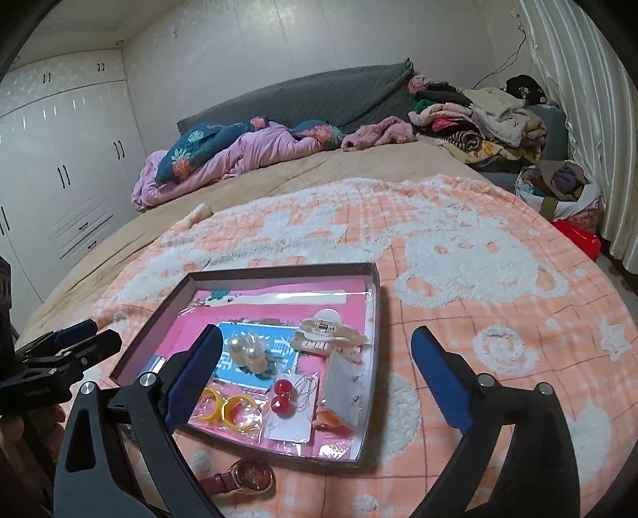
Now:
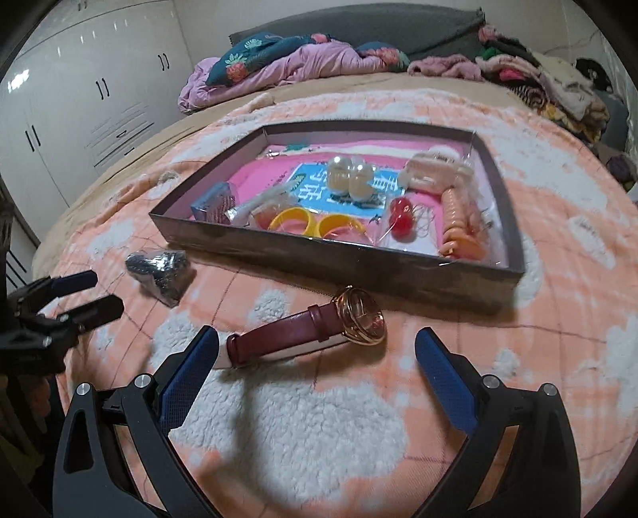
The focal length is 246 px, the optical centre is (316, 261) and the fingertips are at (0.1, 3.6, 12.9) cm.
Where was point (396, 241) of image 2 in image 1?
[278, 418]
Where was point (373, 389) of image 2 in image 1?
[270, 514]
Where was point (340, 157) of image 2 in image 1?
[238, 339]
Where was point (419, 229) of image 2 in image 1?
[298, 405]
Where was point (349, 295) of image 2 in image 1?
[240, 466]
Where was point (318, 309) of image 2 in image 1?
[220, 476]
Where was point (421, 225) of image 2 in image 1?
[299, 401]
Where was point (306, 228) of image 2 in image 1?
[215, 408]
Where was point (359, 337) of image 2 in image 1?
[248, 490]
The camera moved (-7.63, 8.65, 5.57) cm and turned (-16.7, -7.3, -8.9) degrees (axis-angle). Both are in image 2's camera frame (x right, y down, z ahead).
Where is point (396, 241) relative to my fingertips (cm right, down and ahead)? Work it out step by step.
Match in image 1: (278, 418)
Lens distortion: too large to triangulate
Depth ≈ 15.8 cm
Right of the camera ≈ 5.3 cm
Down from the camera ≈ -1.4 cm
From the fingertips = (right, down, depth) − fingertips = (5.3, -1.4, 15.8) − (0.1, 3.6, 12.9) = (5.2, -5.0, 2.9) cm
Is that point where the fingertips would close? no
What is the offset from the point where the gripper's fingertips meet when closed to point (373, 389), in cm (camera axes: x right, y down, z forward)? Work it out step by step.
Match in image 1: (270, 514)
Lens distortion: too large to triangulate
Depth ≈ 11.2 cm
Right of the camera ≈ 2.9 cm
Down from the camera ≈ 6.6 cm
From the fingertips = (right, down, depth) − fingertips = (2.9, 6.6, 11.2) − (0.1, 3.6, 12.9) = (2.8, 3.0, -1.7) cm
Is that point where the fingertips would close? no
